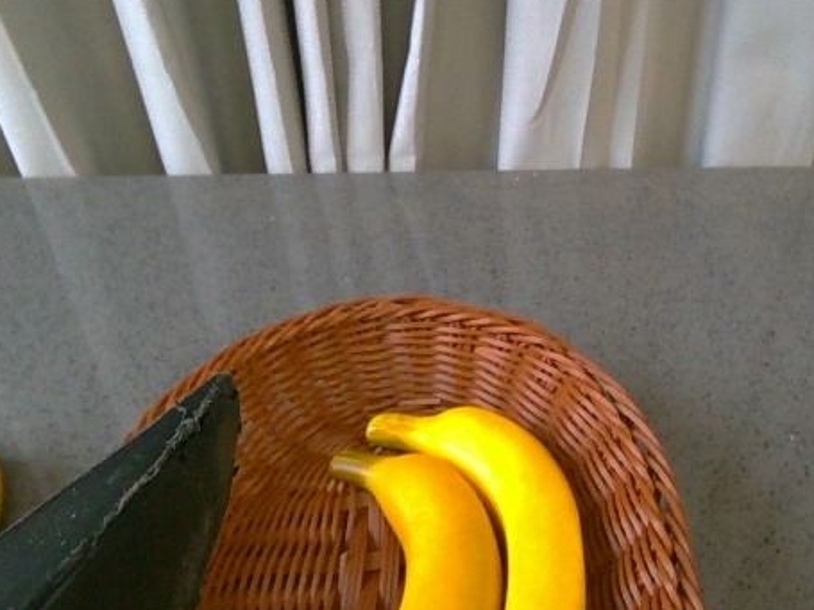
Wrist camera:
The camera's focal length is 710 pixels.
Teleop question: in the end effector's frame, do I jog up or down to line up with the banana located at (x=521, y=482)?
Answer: down
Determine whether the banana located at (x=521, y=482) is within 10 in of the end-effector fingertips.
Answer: yes
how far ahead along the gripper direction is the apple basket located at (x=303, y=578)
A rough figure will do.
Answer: 5 in
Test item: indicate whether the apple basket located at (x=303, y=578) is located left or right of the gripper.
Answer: left
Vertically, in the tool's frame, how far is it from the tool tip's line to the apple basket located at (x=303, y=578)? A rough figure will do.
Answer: 8 in down
